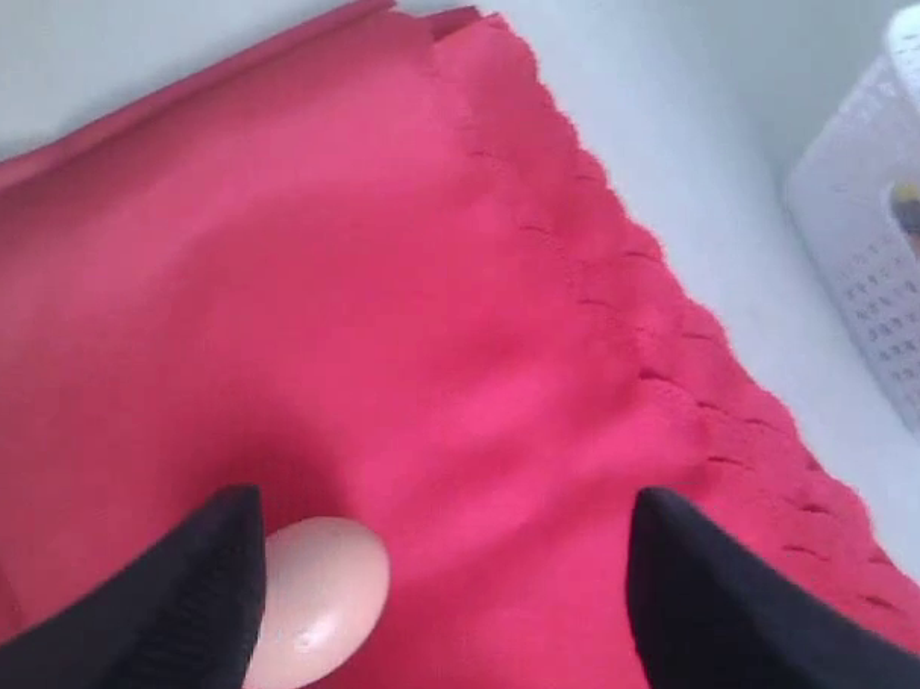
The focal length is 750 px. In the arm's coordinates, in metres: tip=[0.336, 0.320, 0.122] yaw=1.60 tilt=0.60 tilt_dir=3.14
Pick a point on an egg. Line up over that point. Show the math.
Egg: at (328, 564)
Spot straight below the gripper: (430, 531)
Offset right in the picture ~ -0.031 m
Offset up in the picture ~ -0.009 m
Picture right, in the arm's axes = (cos(yaw), sin(yaw)) = (cos(1.60), sin(1.60)) = (-0.029, 1.000)
Picture up, in the arm's axes = (-sin(yaw), cos(yaw)) = (-1.000, -0.029)
Move = offset right * picture right + offset up * picture up = -0.031 * (-0.029, 1.000) + (-0.009) * (-1.000, -0.029) = (0.010, -0.031) m
Goal = tip + move = (0.336, 0.320) + (0.010, -0.031) = (0.346, 0.289) m
Distance to move = sqrt(0.010**2 + (-0.031)**2) = 0.033 m
Lined up before moving (within 0.02 m)? 0.033 >= 0.02, so no
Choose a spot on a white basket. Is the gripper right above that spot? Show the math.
White basket: at (873, 147)
Spot straight below the gripper: (430, 531)
Offset right in the picture ~ 0.145 m
Offset up in the picture ~ 0.127 m
Picture right, in the arm's axes = (cos(yaw), sin(yaw)) = (cos(1.60), sin(1.60)) = (-0.029, 1.000)
Picture up, in the arm's axes = (-sin(yaw), cos(yaw)) = (-1.000, -0.029)
Move = offset right * picture right + offset up * picture up = 0.145 * (-0.029, 1.000) + 0.127 * (-1.000, -0.029) = (-0.131, 0.141) m
Goal = tip + move = (0.336, 0.320) + (-0.131, 0.141) = (0.205, 0.461) m
Distance to move = sqrt((-0.131)**2 + 0.141**2) = 0.192 m
Lined up (within 0.02 m)? 0.192 >= 0.02, so no
